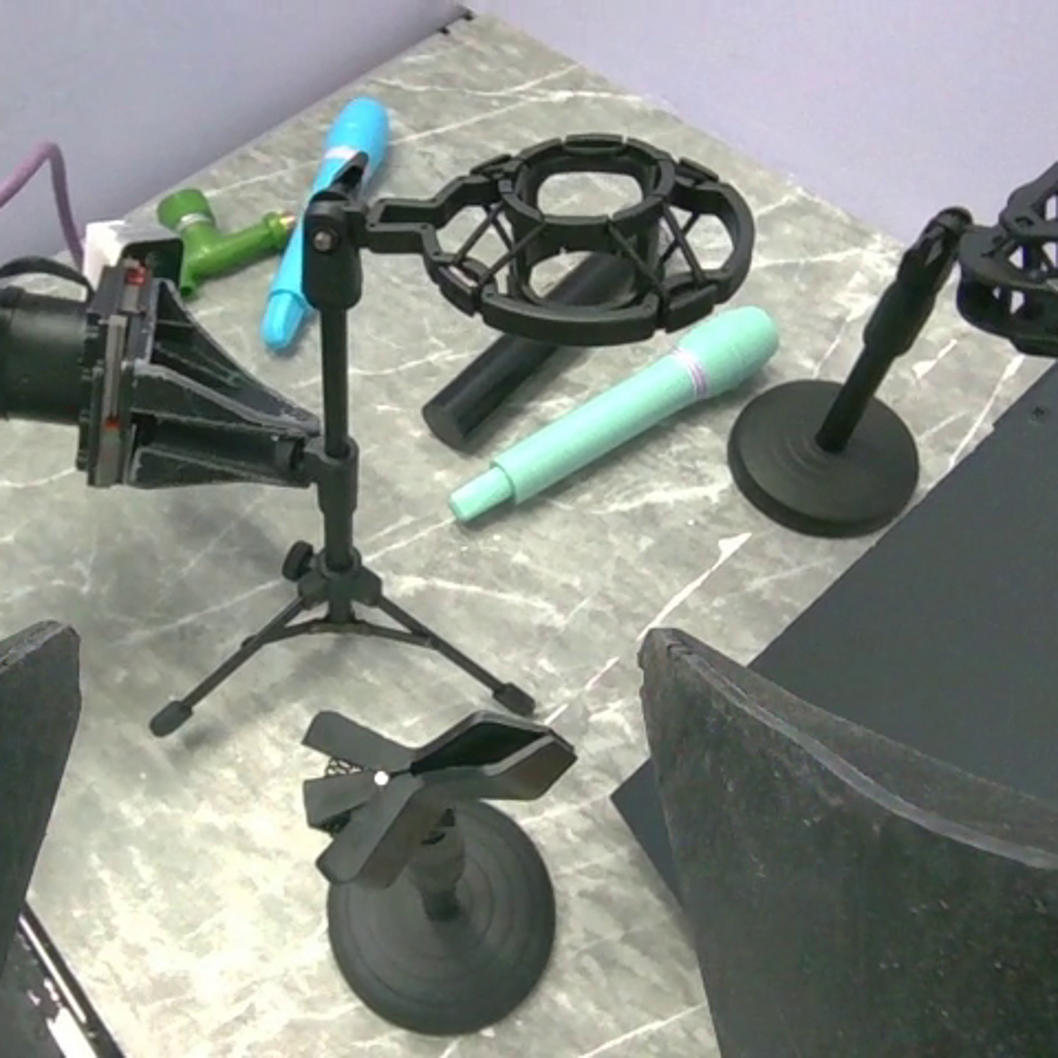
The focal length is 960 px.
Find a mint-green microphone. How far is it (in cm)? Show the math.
Pixel: (721, 351)
Edges: (450, 504), (774, 324)
Apparent span = √((774 − 450)² + (504 − 324)²) = 371 px
Physical span ≈ 23.5 cm
Depth = focal length × physical span / apparent span = 960 × 23.5 / 371 = 60.8 cm
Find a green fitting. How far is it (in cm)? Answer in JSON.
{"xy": [221, 252], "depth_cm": 68.9}
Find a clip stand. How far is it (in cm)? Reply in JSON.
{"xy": [417, 814], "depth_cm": 27.7}
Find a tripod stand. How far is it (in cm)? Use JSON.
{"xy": [338, 585], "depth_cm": 48.3}
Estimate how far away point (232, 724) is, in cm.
52.2
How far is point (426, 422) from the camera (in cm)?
60.6
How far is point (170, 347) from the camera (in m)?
0.429
